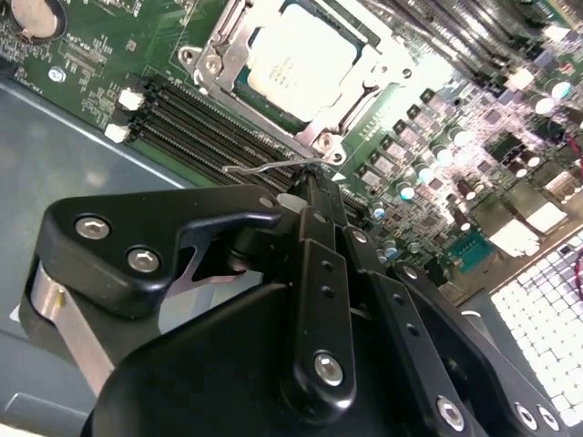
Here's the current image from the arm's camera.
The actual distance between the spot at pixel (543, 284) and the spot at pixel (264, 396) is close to 18.9 centimetres.
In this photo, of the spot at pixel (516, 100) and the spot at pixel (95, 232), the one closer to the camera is the spot at pixel (95, 232).
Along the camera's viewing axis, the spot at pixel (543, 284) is 19.0 centimetres out.
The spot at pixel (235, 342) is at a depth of 7.0 centimetres.
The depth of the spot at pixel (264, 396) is 6.3 centimetres.
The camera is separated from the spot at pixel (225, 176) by 21.4 centimetres.
